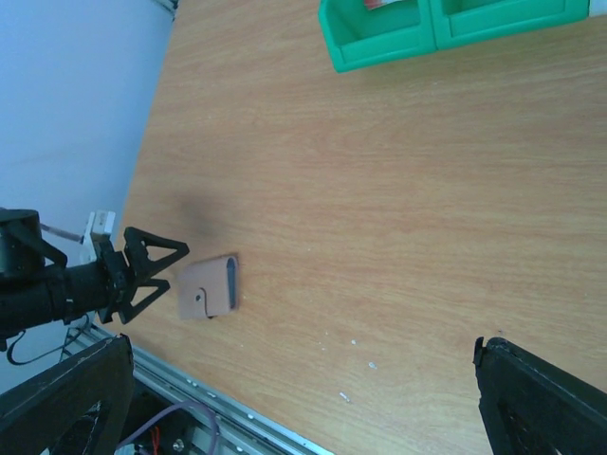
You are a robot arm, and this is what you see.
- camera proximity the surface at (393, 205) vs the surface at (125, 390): surface at (125, 390)
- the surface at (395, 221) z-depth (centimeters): 38.8
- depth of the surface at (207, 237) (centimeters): 55.9
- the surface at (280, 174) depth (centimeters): 50.0
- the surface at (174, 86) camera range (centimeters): 71.5
